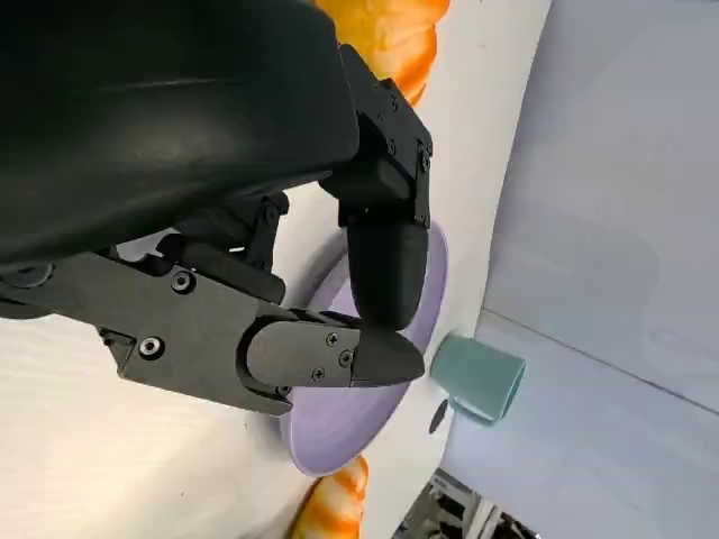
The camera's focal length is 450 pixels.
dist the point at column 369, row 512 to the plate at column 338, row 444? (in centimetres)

That's roughly 23.1 cm.

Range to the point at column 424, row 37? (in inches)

Maybe 7.7 in.

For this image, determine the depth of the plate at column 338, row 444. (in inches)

It's 13.7 in away.

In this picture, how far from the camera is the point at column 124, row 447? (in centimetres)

About 19.6 cm from the camera.

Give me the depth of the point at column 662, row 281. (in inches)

The point at column 662, row 281 sits about 18.4 in away.

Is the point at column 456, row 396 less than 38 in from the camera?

yes

